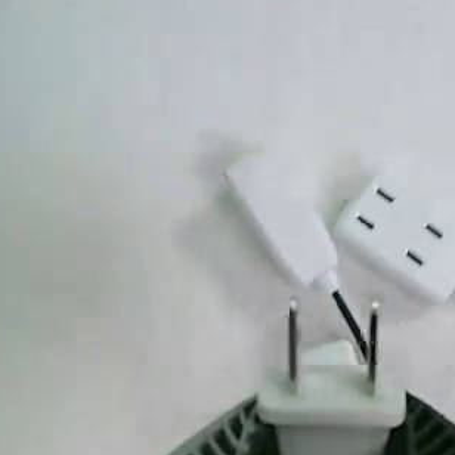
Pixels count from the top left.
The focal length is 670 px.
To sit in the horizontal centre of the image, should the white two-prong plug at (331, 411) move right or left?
Left.
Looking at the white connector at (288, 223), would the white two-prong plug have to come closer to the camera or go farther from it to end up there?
Farther.
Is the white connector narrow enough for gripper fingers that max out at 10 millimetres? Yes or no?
No.
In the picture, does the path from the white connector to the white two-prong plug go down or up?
Down.
